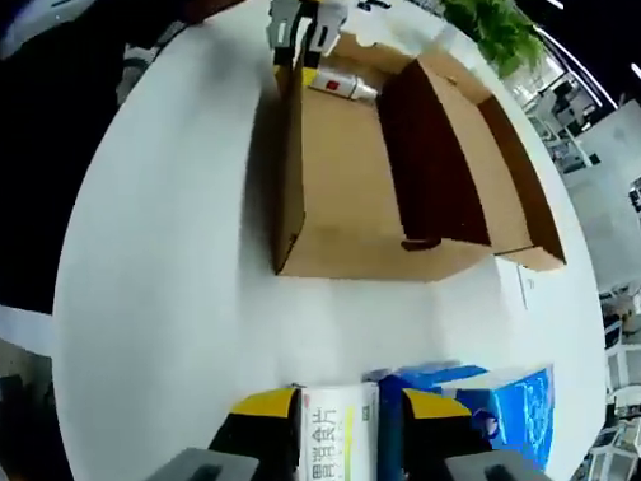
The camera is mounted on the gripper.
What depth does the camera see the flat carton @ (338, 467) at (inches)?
5.6 in
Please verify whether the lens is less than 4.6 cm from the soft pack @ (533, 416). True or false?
false
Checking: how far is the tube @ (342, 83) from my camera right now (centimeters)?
31.8 cm
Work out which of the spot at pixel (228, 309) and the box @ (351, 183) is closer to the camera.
the spot at pixel (228, 309)
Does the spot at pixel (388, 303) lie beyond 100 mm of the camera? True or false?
true
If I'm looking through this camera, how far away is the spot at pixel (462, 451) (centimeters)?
5.2 cm
